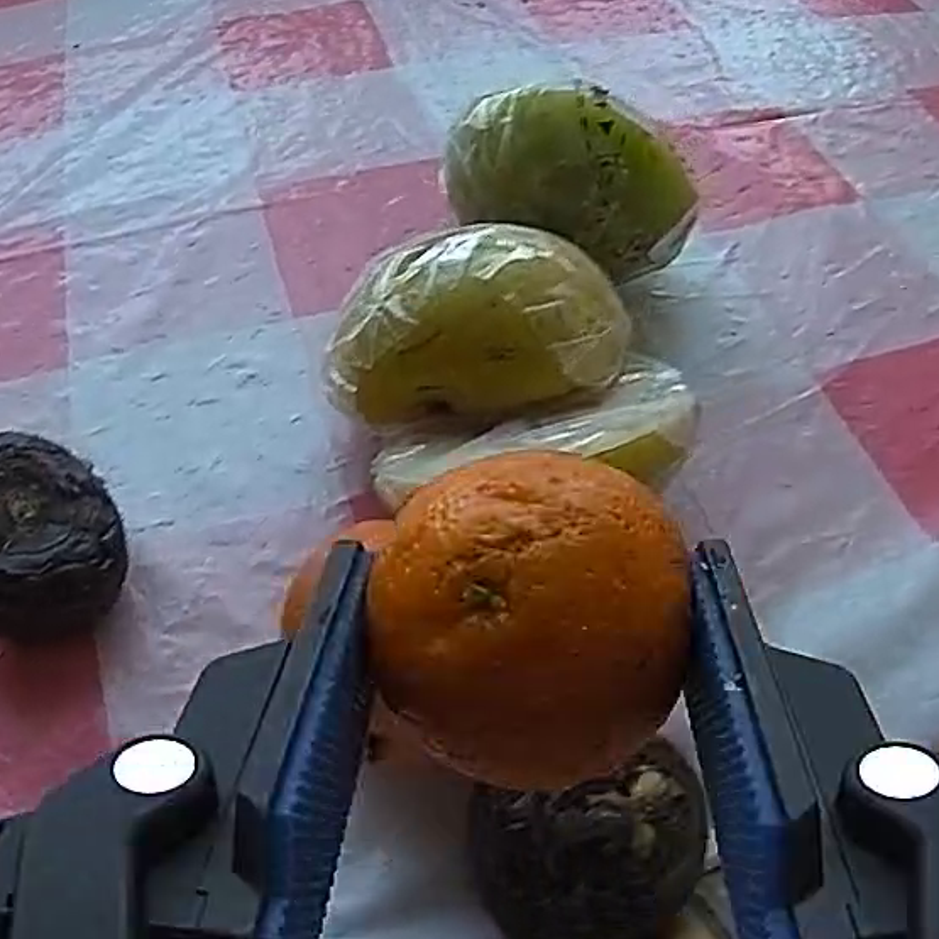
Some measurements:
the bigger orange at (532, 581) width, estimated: 3 cm
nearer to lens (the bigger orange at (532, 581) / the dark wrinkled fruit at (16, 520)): the bigger orange
